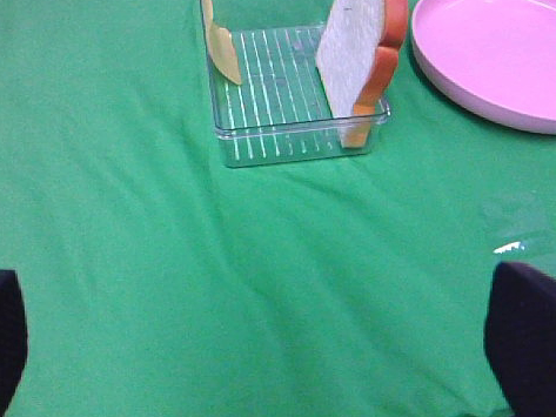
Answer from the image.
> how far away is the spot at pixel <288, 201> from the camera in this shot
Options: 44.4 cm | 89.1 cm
44.4 cm
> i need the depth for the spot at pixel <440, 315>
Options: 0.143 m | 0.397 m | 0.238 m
0.397 m
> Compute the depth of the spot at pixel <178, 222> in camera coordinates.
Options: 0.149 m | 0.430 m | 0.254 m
0.430 m
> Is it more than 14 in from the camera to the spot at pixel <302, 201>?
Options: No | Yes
Yes
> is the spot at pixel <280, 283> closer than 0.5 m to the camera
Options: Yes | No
Yes
